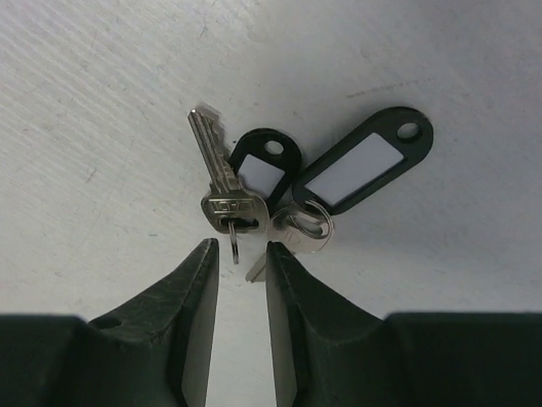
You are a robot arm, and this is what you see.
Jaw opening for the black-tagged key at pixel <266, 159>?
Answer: 22 millimetres
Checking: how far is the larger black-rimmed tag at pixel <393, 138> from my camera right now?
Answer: 115 millimetres
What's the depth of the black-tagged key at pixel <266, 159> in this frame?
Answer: 132 millimetres
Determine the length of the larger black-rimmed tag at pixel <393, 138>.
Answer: 49 millimetres
